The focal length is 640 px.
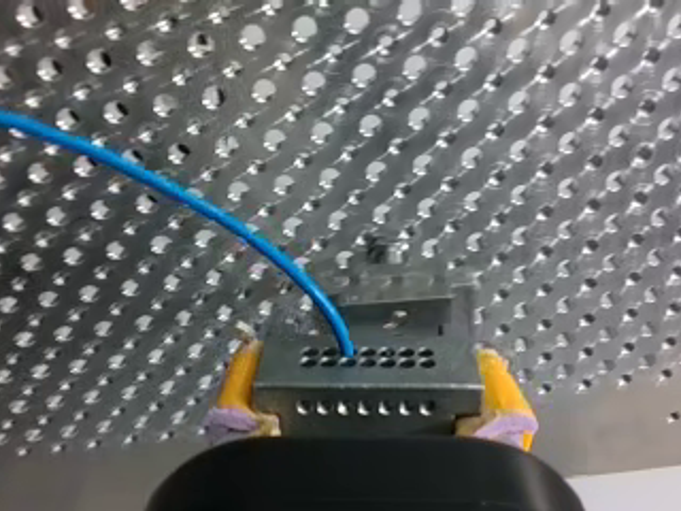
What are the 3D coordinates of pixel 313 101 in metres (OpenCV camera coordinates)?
(-0.011, -0.062, 0.259)

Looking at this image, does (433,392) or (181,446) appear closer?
(433,392)

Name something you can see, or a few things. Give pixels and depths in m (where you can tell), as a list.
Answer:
- grey connector (364, 367): 0.118 m
- perforated table (599, 160): 0.269 m
- blue cable (175, 190)

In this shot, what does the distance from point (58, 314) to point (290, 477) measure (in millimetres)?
266

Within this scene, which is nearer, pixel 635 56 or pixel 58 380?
pixel 635 56

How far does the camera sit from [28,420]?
1.121 feet

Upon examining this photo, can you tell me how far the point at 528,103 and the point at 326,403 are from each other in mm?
185

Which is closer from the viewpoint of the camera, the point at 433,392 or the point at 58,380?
the point at 433,392

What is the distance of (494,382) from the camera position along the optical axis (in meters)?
0.121

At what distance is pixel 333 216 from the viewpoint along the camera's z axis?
11.13 inches

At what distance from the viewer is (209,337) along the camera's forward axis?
0.316 meters

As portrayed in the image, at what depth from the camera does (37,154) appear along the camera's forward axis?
0.273 metres

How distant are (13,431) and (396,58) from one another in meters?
0.276

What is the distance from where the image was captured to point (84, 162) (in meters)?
0.275

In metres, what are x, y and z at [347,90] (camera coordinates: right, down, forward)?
(0.003, -0.065, 0.257)

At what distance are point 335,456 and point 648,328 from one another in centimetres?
27.8

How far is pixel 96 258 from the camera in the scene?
0.296 metres

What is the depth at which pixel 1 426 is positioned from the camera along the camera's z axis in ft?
1.130
